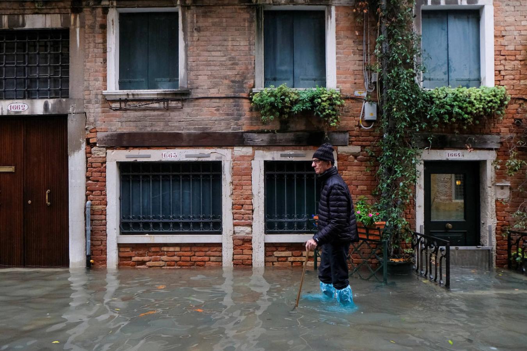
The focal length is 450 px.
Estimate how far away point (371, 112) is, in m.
8.09
